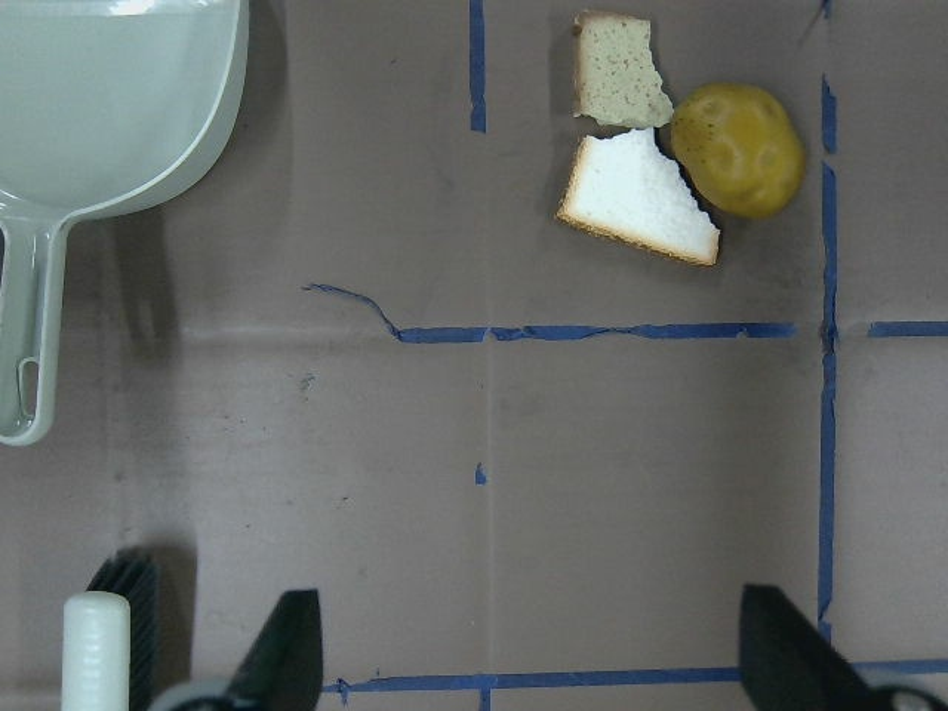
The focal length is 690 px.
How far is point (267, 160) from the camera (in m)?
0.455
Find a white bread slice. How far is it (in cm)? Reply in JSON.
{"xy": [630, 196], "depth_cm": 44.7}
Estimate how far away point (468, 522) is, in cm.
46.9
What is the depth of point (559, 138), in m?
0.459
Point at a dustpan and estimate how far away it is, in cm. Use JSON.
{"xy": [120, 89], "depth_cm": 44.8}
